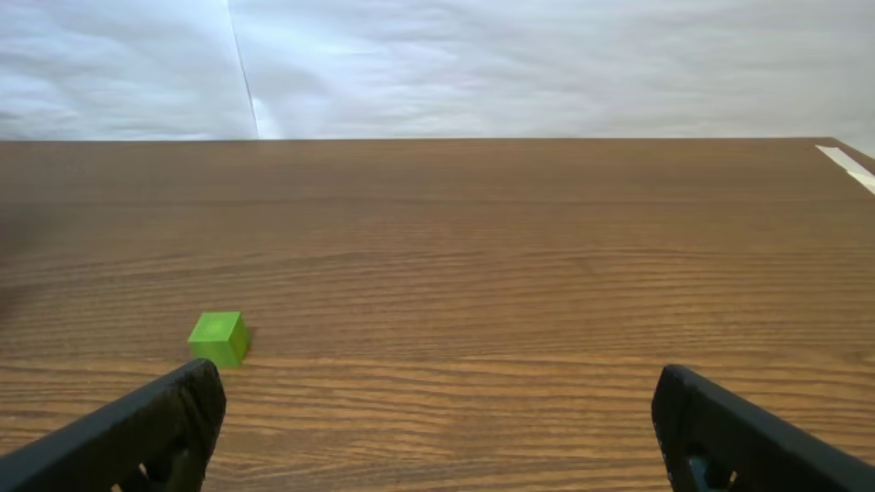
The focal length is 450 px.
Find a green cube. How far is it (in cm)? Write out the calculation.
Position in the image: (219, 339)
Edge pixels: (219, 312), (219, 368)
Apparent size = 368 - 312 = 56 px
Actual size ≈ 3.7 cm
Distance = focal length × actual size / apparent size = 450 × 3.7 / 56 = 29.7 cm
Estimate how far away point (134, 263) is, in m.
0.395
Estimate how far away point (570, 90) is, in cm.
58.1
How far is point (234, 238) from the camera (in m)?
0.424
